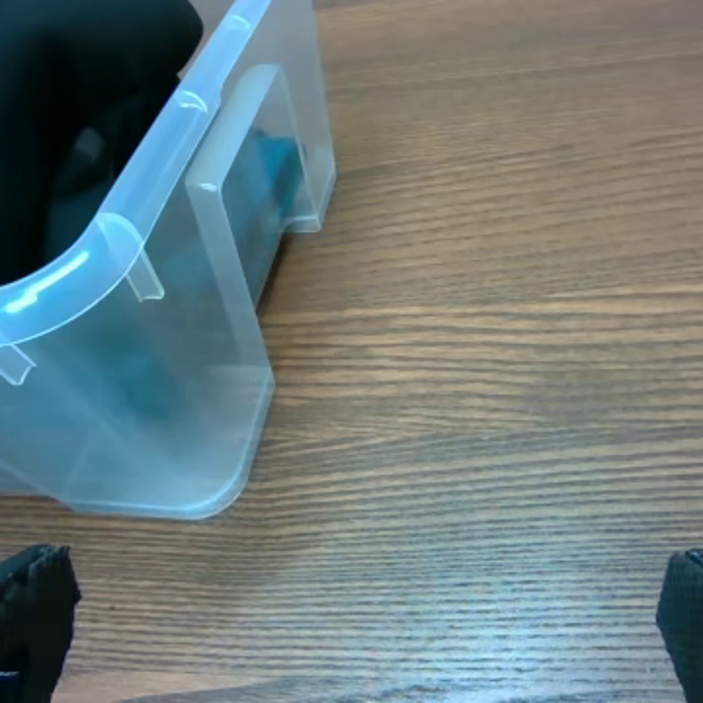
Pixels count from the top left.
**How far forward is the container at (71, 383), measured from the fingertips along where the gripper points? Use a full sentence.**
In the gripper's forward direction, the gap from the tips to the container at (71, 383) measures 8.1 centimetres.

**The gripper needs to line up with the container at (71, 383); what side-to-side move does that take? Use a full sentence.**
For the fingers to line up with the container at (71, 383), the hand should shift 8.2 centimetres left.

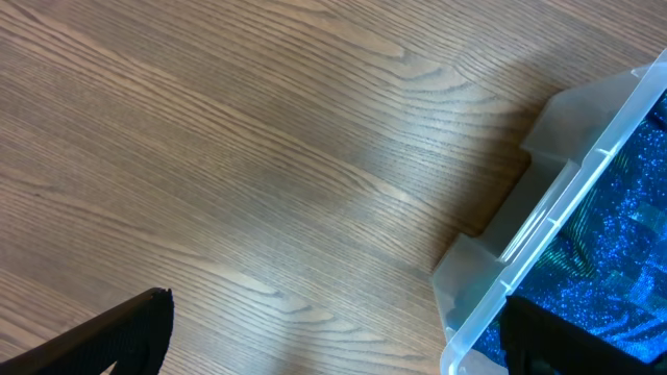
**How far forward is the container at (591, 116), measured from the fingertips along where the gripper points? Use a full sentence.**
In the gripper's forward direction, the gap from the tips to the container measures 17.0 centimetres.

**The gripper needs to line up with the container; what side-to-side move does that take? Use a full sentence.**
For the fingers to line up with the container, the hand should shift 18.5 centimetres right.

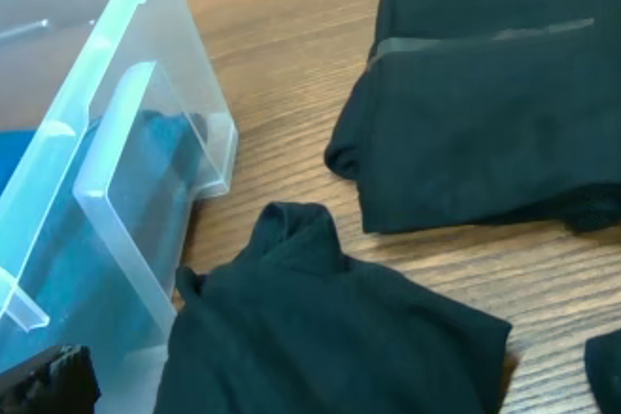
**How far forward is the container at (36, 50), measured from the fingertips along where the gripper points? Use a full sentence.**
In the gripper's forward direction, the gap from the tips to the container measures 29.3 centimetres.

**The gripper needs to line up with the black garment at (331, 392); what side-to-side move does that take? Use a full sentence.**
For the fingers to line up with the black garment at (331, 392), the hand should shift 1.6 centimetres left.

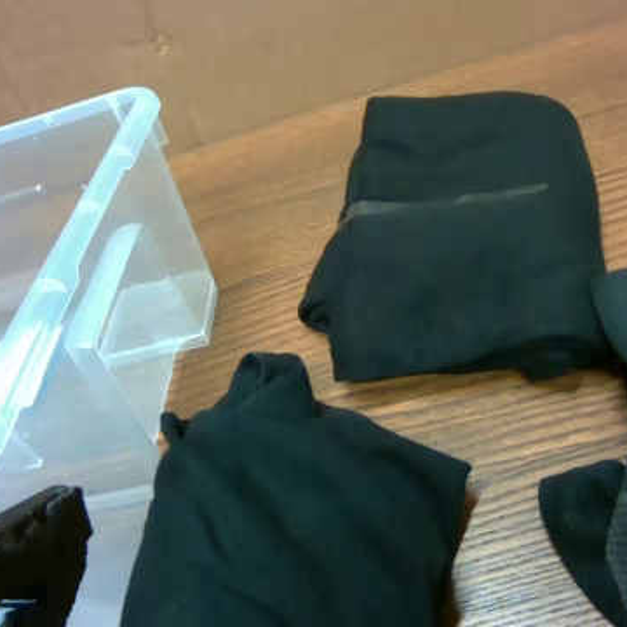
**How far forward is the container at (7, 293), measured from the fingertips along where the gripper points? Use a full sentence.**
In the gripper's forward direction, the gap from the tips to the container measures 30.5 centimetres.

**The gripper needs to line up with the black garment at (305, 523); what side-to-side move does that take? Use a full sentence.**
For the fingers to line up with the black garment at (305, 523), the hand should shift 1.6 centimetres left.

